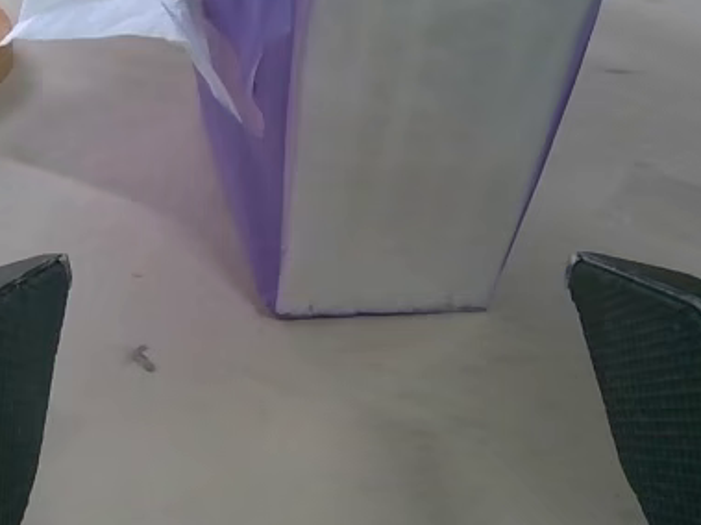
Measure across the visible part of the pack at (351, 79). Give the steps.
Actual span: about 7.3 cm
Edge pixels: (232, 45), (554, 137)
Apparent span = sqrt((554 - 232)^2 + (137 - 45)^2) = 335 px
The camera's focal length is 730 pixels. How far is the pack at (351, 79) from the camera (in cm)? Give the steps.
Depth = focal length * actual span / apparent span = 730 * 7.3 / 335 = 15.9 cm
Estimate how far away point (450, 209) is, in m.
0.162
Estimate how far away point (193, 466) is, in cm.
12.9
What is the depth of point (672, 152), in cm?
26.6
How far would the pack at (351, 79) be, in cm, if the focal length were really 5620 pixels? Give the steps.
Depth = focal length * actual span / apparent span = 5620 * 7.3 / 335 = 122.5 cm
